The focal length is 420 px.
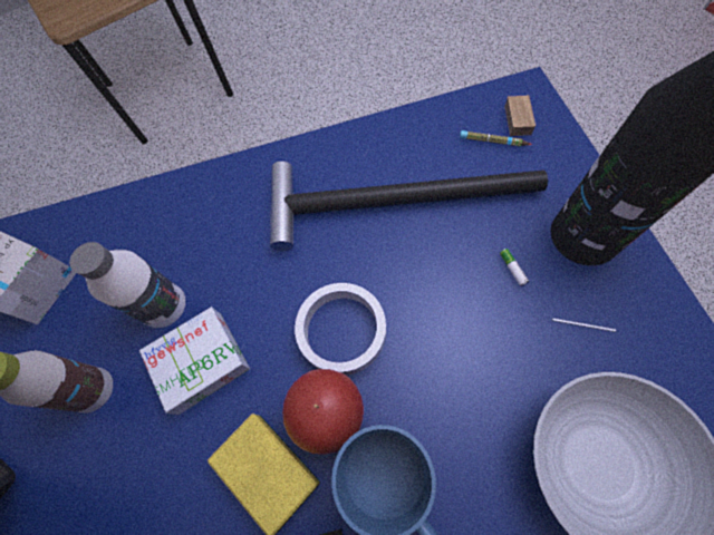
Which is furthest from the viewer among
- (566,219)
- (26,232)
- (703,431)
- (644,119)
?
(26,232)

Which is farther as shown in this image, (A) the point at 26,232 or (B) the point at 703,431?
(A) the point at 26,232

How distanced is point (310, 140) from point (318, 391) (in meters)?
0.34

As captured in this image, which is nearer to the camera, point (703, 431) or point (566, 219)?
point (703, 431)

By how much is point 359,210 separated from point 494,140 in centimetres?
19.4

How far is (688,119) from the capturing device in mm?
280

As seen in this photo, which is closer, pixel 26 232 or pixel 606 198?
pixel 606 198

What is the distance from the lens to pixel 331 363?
0.41 m

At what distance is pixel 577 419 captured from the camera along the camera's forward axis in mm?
394

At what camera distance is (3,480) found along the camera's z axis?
391 millimetres

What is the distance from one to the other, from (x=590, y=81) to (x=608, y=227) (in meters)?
1.50

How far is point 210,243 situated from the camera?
505 millimetres

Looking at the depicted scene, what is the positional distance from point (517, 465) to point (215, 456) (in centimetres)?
27.9

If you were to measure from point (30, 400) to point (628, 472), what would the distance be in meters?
0.53

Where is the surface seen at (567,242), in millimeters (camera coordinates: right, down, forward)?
(226, -27, 447)

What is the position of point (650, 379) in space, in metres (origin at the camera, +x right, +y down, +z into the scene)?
(0.288, 0.110, 0.409)

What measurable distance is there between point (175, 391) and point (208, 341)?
5.5 centimetres

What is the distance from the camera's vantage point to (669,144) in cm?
29.3

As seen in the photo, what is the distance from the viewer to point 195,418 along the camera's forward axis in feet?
1.39

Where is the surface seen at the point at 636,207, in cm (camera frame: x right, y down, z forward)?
(23.7, -5.1, 35.3)

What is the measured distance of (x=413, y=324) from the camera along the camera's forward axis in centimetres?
44.7

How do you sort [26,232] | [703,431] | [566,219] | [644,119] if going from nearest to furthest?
[644,119], [703,431], [566,219], [26,232]

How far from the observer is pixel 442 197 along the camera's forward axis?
1.605ft
